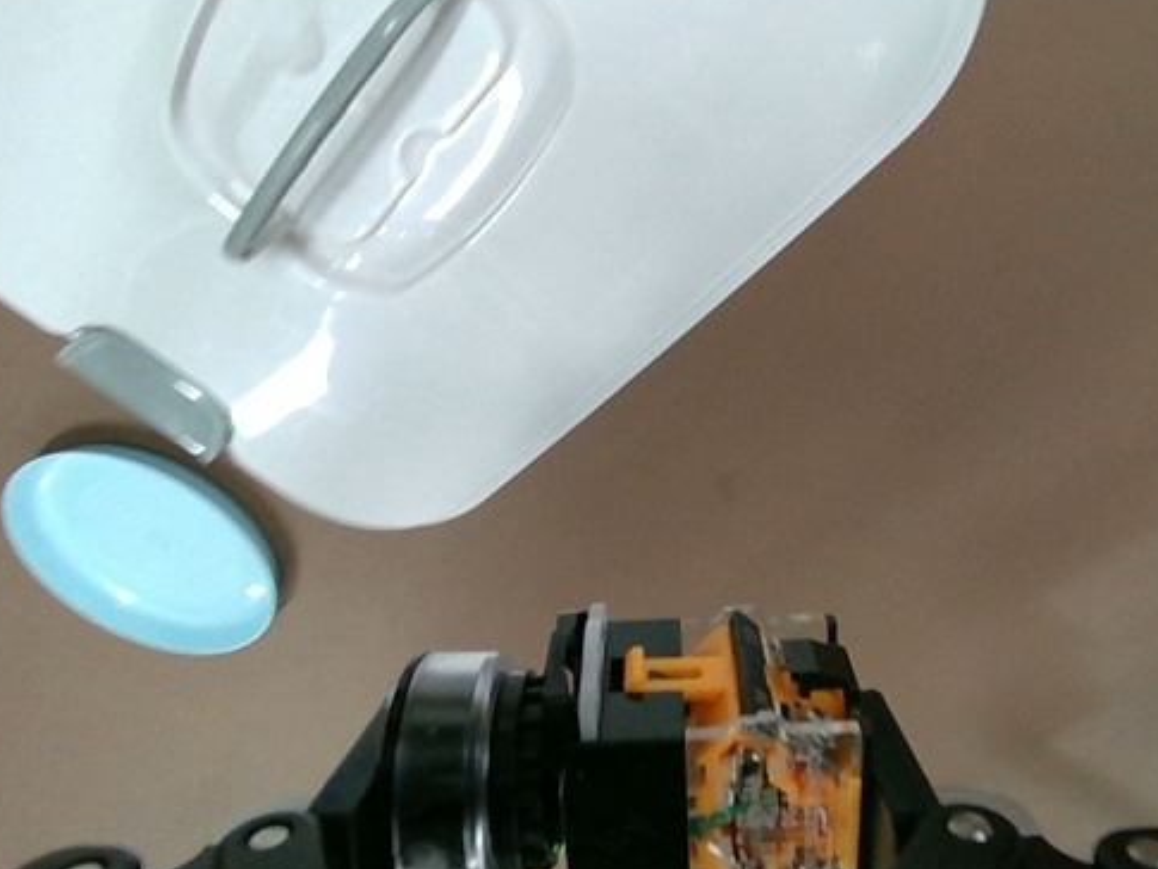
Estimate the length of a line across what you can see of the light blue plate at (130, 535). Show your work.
Actual size ≈ 19.0 cm
Edge pixels: (9, 481), (274, 613)
Size in pixels = √((274 − 9)² + (613 − 481)²) = 296 px
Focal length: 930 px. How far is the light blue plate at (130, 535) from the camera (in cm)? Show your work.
Depth = focal length × actual size ÷ size in pixels = 930 × 19.0 ÷ 296 = 59.7 cm
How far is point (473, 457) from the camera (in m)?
0.35
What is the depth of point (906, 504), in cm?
52.8
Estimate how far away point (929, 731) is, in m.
0.64
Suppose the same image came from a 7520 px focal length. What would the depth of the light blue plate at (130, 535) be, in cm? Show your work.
Depth = focal length × actual size ÷ size in pixels = 7520 × 19.0 ÷ 296 = 482.7 cm
